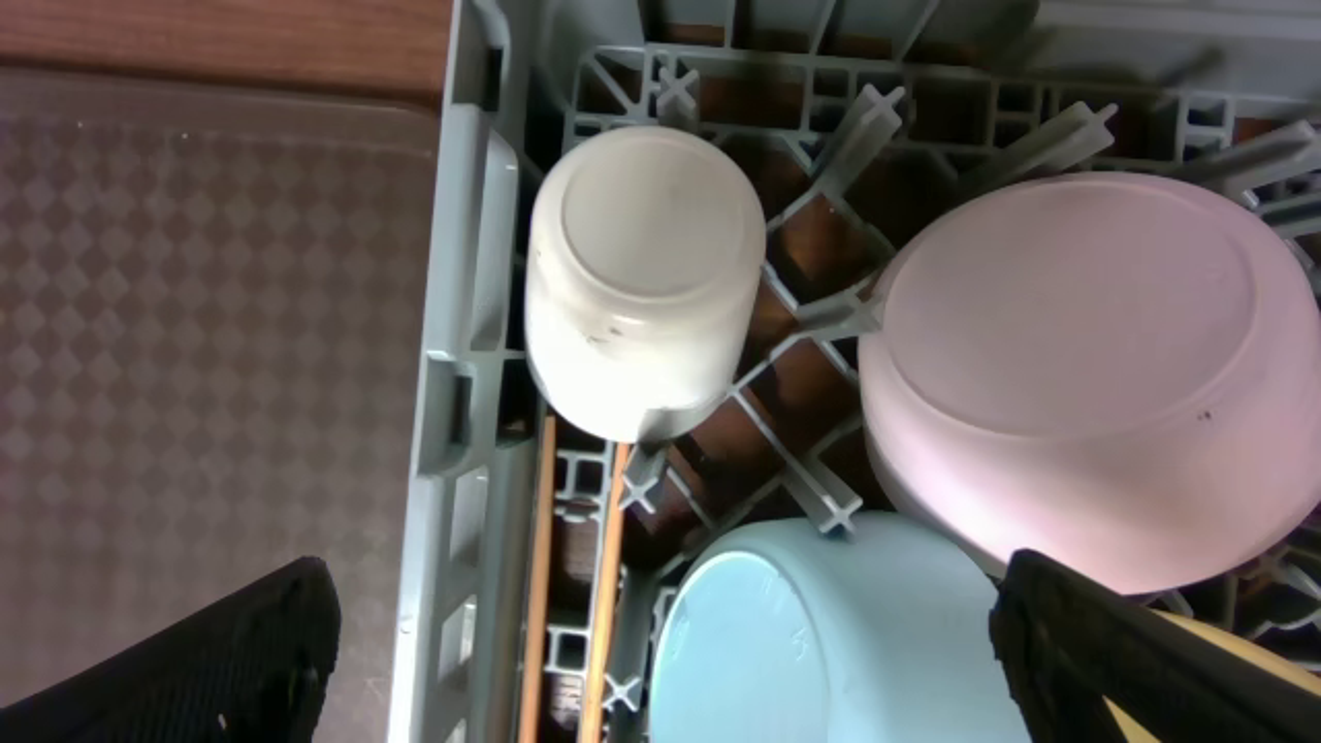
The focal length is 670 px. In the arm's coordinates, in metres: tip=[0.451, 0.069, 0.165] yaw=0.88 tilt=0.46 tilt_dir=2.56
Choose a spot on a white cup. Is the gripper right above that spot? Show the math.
White cup: at (645, 279)
Spot straight below the gripper: (677, 472)
Error right in the picture ≈ -0.005 m
Error up in the picture ≈ 0.057 m
Picture right, in the arm's axes = (cos(yaw), sin(yaw)) = (cos(0.88), sin(0.88)) = (0.637, 0.771)
Picture up, in the arm's axes = (-sin(yaw), cos(yaw)) = (-0.771, 0.637)
Move = error right × picture right + error up × picture up = -0.005 × (0.637, 0.771) + 0.057 × (-0.771, 0.637) = (-0.047, 0.032) m
Target = tip + move = (0.451, 0.069) + (-0.047, 0.032) = (0.404, 0.101) m
Length of the move = √((-0.047)² + 0.032²) = 0.057 m
Lined up (within 0.02 m)? 0.057 ≥ 0.02, so no
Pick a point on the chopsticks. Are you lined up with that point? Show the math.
Chopsticks: at (609, 578)
Spot straight below the gripper: (677, 472)
Error right in the picture ≈ -0.024 m
Error up in the picture ≈ -0.038 m
Picture right, in the arm's axes = (cos(yaw), sin(yaw)) = (cos(0.88), sin(0.88)) = (0.637, 0.771)
Picture up, in the arm's axes = (-sin(yaw), cos(yaw)) = (-0.771, 0.637)
Move = error right × picture right + error up × picture up = -0.024 × (0.637, 0.771) + (-0.038) × (-0.771, 0.637) = (0.014, -0.043) m
Target = tip + move = (0.451, 0.069) + (0.014, -0.043) = (0.465, 0.026) m
Length of the move = √(0.014² + (-0.043)²) = 0.045 m
Lined up (within 0.02 m)? 0.045 ≥ 0.02, so no
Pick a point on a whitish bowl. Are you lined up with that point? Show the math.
Whitish bowl: at (1094, 372)
Spot straight below the gripper: (677, 472)
Error right in the picture ≈ 0.100 m
Error up in the picture ≈ 0.036 m
Picture right, in the arm's axes = (cos(yaw), sin(yaw)) = (cos(0.88), sin(0.88)) = (0.637, 0.771)
Picture up, in the arm's axes = (-sin(yaw), cos(yaw)) = (-0.771, 0.637)
Move = error right × picture right + error up × picture up = 0.100 × (0.637, 0.771) + 0.036 × (-0.771, 0.637) = (0.036, 0.100) m
Target = tip + move = (0.451, 0.069) + (0.036, 0.100) = (0.487, 0.169) m
Length of the move = √(0.036² + 0.100²) = 0.106 m
Lined up (within 0.02 m)? 0.106 ≥ 0.02, so no
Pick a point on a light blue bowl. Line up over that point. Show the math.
Light blue bowl: at (826, 640)
Spot straight below the gripper: (677, 472)
Error right in the picture ≈ 0.036 m
Error up in the picture ≈ -0.025 m
Picture right, in the arm's axes = (cos(yaw), sin(yaw)) = (cos(0.88), sin(0.88)) = (0.637, 0.771)
Picture up, in the arm's axes = (-sin(yaw), cos(yaw)) = (-0.771, 0.637)
Move = error right × picture right + error up × picture up = 0.036 × (0.637, 0.771) + (-0.025) × (-0.771, 0.637) = (0.042, 0.012) m
Target = tip + move = (0.451, 0.069) + (0.042, 0.012) = (0.493, 0.081) m
Length of the move = √(0.042² + 0.012²) = 0.044 m
Lined up before the move (within 0.02 m)? 0.044 ≥ 0.02, so no
